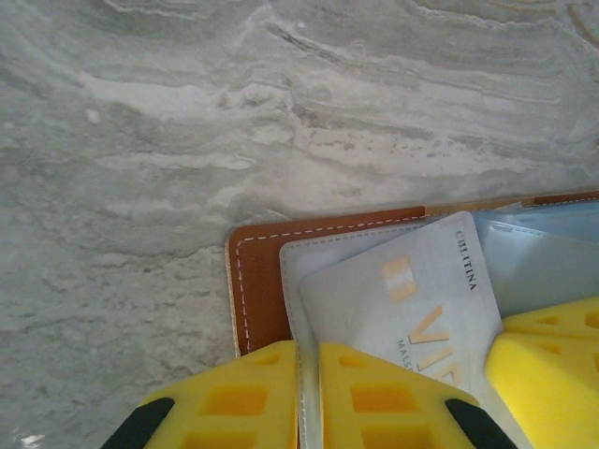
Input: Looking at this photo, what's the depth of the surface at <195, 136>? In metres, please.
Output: 0.084 m.
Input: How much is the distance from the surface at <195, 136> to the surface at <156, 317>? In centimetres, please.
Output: 4.3 cm.
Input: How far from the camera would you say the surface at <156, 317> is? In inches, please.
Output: 3.3 in.
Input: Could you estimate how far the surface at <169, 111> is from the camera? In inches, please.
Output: 3.2 in.
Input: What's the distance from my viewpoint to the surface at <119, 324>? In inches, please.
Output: 3.2 in.
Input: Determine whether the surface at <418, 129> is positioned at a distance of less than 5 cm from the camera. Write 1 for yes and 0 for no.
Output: 0
